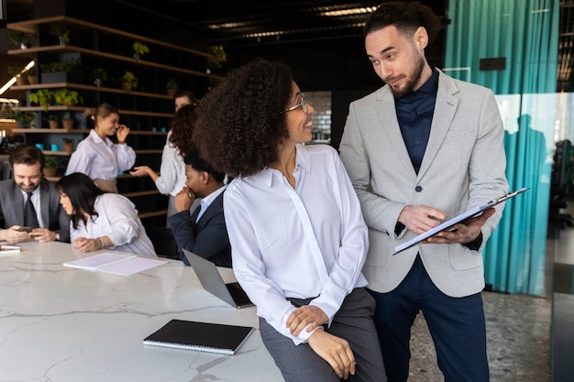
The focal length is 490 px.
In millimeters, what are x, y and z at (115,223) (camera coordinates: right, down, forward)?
(-1004, 188, 2877)

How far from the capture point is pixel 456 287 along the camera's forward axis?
1.59 metres

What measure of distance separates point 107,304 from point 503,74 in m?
3.96

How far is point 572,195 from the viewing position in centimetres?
429

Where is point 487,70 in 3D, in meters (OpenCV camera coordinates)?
(1.82, -1.10, 4.44)

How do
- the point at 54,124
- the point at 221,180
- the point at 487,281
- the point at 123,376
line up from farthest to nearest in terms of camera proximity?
the point at 54,124
the point at 487,281
the point at 221,180
the point at 123,376

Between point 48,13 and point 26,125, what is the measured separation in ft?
4.58

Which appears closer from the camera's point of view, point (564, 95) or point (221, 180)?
point (221, 180)

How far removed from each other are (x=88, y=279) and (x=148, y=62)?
17.6 feet

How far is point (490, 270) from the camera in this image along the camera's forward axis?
4.57 m

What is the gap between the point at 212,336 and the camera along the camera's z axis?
146 centimetres

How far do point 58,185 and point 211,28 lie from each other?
7351 millimetres

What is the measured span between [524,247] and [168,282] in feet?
11.8

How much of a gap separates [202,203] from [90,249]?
0.75 metres

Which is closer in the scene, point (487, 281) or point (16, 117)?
point (487, 281)

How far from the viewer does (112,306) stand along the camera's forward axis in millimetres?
1785

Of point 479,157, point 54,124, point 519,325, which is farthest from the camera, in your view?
point 54,124

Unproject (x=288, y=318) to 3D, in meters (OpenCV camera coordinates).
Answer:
(0.00, 0.34, 1.30)

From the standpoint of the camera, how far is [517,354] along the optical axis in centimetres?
324

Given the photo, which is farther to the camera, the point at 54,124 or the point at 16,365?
the point at 54,124

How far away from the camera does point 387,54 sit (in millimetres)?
1603

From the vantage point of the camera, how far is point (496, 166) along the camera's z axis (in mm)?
1572

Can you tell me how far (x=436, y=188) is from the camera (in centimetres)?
160
